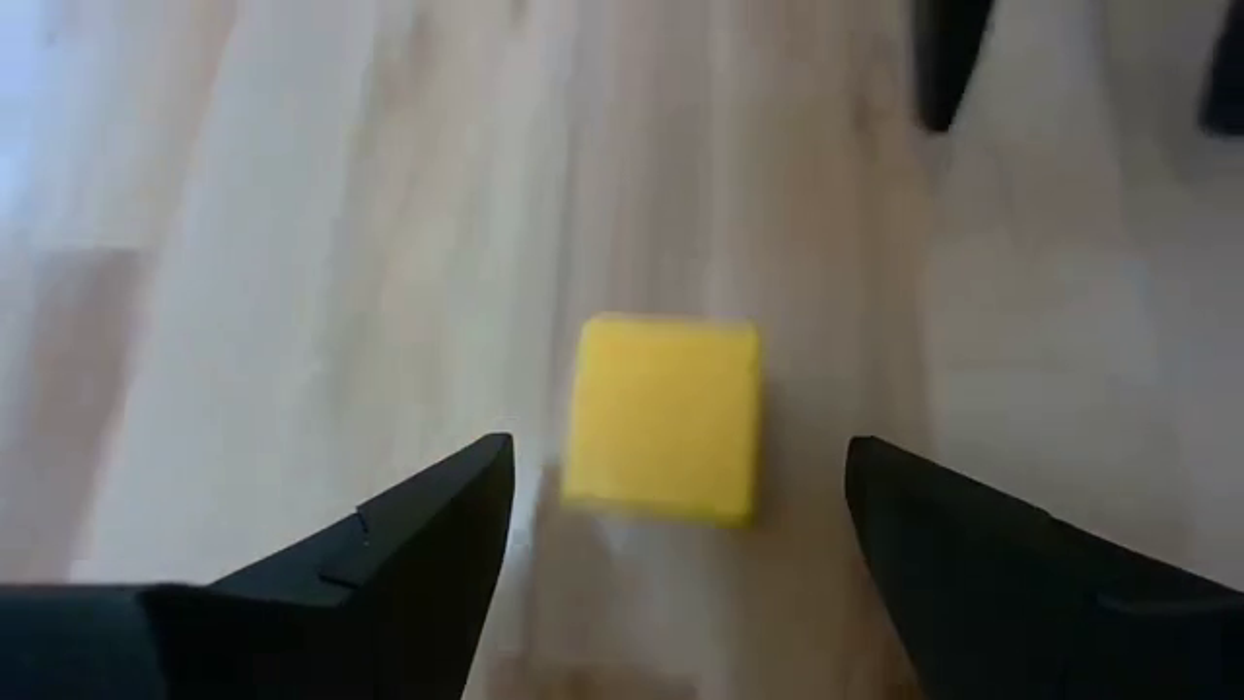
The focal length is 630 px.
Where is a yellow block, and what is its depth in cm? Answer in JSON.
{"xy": [665, 417], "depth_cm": 9.8}
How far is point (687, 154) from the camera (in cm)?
14.2
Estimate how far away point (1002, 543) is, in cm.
6.8
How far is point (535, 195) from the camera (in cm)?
14.4
